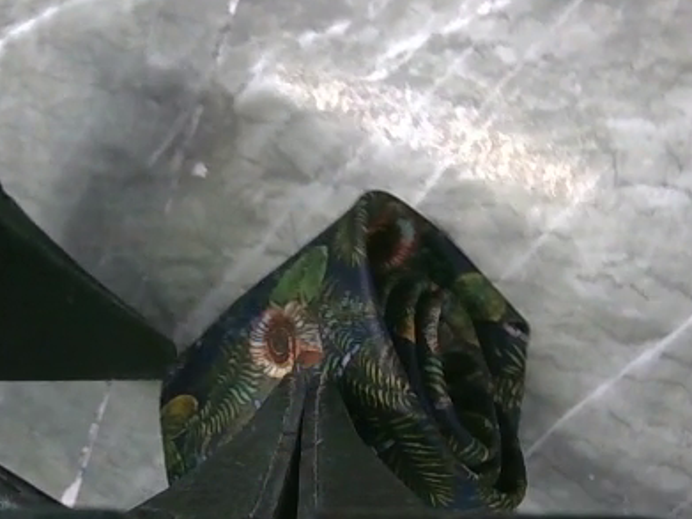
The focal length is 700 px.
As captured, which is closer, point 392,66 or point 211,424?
point 211,424

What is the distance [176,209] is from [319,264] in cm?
9.9

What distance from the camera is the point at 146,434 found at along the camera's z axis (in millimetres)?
247

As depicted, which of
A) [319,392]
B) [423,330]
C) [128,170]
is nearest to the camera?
[319,392]

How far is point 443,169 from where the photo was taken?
0.203m

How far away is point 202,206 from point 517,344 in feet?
0.388

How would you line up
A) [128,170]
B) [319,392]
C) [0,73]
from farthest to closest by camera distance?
[0,73] → [128,170] → [319,392]

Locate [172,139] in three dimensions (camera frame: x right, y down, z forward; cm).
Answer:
(-6.1, -4.2, 24.6)

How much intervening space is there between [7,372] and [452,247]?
0.152 metres

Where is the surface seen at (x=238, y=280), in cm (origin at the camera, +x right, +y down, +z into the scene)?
(-3.6, 0.7, 23.2)

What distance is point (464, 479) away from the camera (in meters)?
0.132

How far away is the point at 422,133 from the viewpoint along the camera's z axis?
0.206 m

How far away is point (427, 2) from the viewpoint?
20.7 centimetres

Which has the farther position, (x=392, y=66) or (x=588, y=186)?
(x=392, y=66)

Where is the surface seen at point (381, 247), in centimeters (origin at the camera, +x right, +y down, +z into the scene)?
(0.8, -0.3, 16.6)

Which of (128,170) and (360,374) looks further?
(128,170)

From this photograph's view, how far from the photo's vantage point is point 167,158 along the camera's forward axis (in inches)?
9.71

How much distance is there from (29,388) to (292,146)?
0.490ft

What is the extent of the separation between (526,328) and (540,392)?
0.76 inches

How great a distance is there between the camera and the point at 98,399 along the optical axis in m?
0.257

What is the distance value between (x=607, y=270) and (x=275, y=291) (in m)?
0.087

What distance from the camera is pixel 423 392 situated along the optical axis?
5.58 inches

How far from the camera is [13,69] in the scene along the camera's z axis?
283mm
